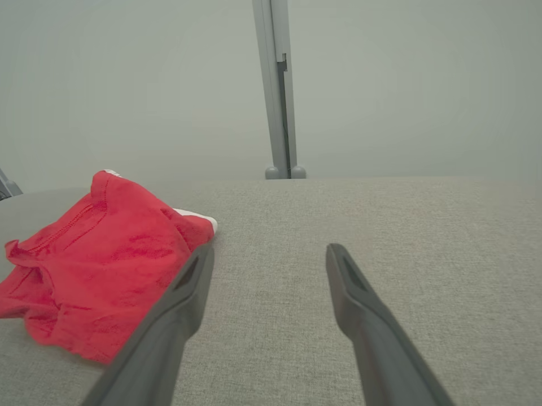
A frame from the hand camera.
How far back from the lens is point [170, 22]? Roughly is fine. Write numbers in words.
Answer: Sixty-three centimetres.
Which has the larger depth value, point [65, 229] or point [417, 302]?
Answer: Point [65, 229].
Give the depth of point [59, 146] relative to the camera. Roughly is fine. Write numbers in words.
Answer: Eighty-seven centimetres.
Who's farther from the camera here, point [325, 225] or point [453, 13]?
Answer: Point [453, 13].
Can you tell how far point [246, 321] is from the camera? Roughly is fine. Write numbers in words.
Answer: Twenty-two centimetres.
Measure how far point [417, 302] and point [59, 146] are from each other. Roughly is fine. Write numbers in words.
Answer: One hundred five centimetres.
